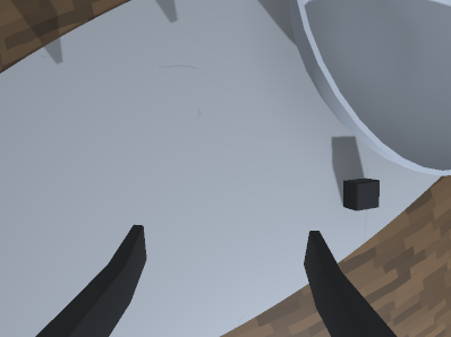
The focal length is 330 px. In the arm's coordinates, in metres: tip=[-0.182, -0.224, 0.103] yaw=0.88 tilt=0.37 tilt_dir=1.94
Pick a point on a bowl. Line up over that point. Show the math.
Bowl: pixel (402, 29)
Where the gripper would land: (206, 216)
Error right in the picture ≈ 0.150 m
Error up in the picture ≈ 0.139 m
Picture right, in the arm's axes = (cos(yaw), sin(yaw)) = (cos(0.88), sin(0.88)) = (0.637, 0.771)
Picture up, in the arm's axes = (-sin(yaw), cos(yaw)) = (-0.771, 0.637)
Move = error right × picture right + error up × picture up = 0.150 × (0.637, 0.771) + 0.139 × (-0.771, 0.637) = (-0.012, 0.204) m
Goal = tip + move = (-0.182, -0.224) + (-0.012, 0.204) = (-0.194, -0.020) m
Distance to move = √((-0.012)² + 0.204²) = 0.204 m
Lined up before the move (within 0.02 m)? 0.204 ≥ 0.02, so no
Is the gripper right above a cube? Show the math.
Cube: pixel (360, 193)
Where the gripper would land: (206, 216)
Error right in the picture ≈ 0.096 m
Error up in the picture ≈ 0.016 m
Picture right, in the arm's axes = (cos(yaw), sin(yaw)) = (cos(0.88), sin(0.88)) = (0.637, 0.771)
Picture up, in the arm's axes = (-sin(yaw), cos(yaw)) = (-0.771, 0.637)
Move = error right × picture right + error up × picture up = 0.096 × (0.637, 0.771) + 0.016 × (-0.771, 0.637) = (0.049, 0.084) m
Goal = tip + move = (-0.182, -0.224) + (0.049, 0.084) = (-0.133, -0.140) m
Distance to move = √(0.049² + 0.084²) = 0.097 m
Lined up (within 0.02 m)? 0.097 ≥ 0.02, so no
